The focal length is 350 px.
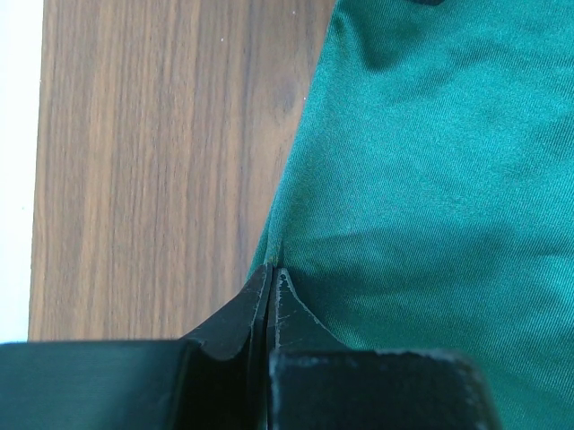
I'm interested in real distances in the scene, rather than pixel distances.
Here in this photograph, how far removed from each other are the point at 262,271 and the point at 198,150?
0.073m

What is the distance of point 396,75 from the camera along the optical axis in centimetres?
13.3

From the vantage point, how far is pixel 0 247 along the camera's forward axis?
0.225 meters

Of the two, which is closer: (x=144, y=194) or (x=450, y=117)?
(x=450, y=117)

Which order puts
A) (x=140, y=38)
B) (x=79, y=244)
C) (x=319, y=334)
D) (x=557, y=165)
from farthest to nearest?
(x=79, y=244) > (x=140, y=38) > (x=557, y=165) > (x=319, y=334)

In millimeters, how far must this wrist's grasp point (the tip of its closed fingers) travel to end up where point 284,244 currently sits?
14

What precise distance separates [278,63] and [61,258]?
0.563ft

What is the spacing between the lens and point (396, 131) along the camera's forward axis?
134 millimetres

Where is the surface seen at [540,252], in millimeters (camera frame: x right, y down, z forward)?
(87, 12, 121)

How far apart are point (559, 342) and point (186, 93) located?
185 mm

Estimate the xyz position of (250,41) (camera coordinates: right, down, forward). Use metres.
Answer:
(-0.019, -0.080, 0.158)

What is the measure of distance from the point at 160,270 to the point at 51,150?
0.339 feet

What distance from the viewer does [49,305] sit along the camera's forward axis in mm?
215

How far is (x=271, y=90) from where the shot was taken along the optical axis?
156 millimetres

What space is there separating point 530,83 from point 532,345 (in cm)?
9.1

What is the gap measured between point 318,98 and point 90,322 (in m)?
0.180

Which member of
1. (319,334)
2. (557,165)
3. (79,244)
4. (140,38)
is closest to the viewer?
(319,334)

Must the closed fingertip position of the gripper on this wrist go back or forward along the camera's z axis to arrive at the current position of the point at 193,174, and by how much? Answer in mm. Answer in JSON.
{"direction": "forward", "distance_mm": 25}

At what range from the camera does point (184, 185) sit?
6.88 inches

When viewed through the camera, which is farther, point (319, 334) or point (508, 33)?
point (508, 33)

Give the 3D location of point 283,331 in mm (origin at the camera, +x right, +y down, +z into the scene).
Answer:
(-2, 26, 81)

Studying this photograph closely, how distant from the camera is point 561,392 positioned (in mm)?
120

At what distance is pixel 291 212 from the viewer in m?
0.150

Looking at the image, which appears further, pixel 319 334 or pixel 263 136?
pixel 263 136

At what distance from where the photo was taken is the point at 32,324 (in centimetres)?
22.1

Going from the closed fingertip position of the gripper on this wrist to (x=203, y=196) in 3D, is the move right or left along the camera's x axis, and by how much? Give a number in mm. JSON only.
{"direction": "left", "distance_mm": 36}

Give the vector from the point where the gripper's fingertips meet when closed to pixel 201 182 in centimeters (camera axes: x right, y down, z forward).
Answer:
(-3.7, -4.2, 2.3)
